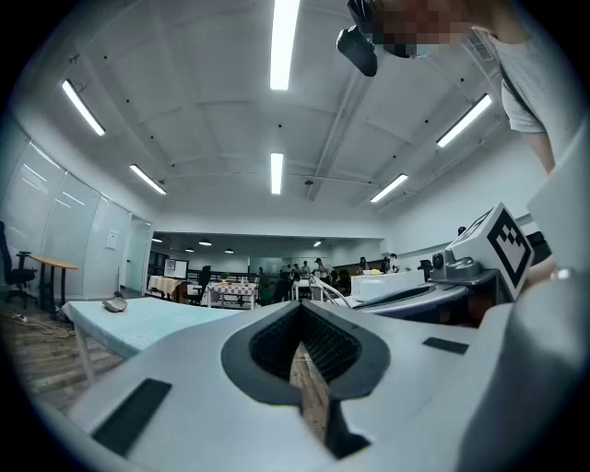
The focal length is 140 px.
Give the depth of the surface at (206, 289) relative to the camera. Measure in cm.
Roughly 236.2 centimeters from the viewpoint.
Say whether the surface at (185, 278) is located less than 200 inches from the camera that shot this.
Yes
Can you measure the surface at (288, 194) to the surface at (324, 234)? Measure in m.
1.712 meters or so.
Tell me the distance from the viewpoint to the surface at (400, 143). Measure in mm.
It's about 2166 millimeters away.
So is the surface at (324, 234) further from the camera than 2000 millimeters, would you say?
Yes
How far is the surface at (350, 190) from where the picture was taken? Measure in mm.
Roughly 4016 millimeters from the viewpoint.
